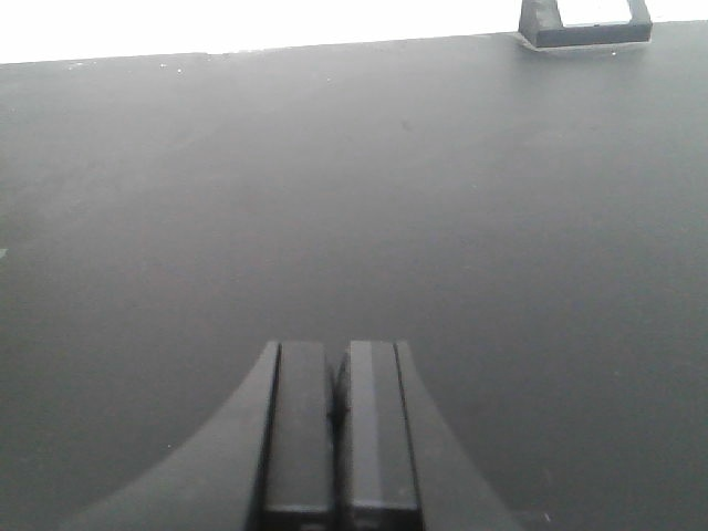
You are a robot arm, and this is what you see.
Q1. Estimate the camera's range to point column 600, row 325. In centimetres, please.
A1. 30.9 cm.

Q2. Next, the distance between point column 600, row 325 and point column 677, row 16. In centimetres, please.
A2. roughly 74.2 cm

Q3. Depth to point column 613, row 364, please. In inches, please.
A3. Roughly 11.2 in.

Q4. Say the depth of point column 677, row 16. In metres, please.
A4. 0.828 m from the camera.

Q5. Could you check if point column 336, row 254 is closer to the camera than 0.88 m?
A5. Yes

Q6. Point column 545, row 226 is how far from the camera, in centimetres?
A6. It's about 39.1 cm away.

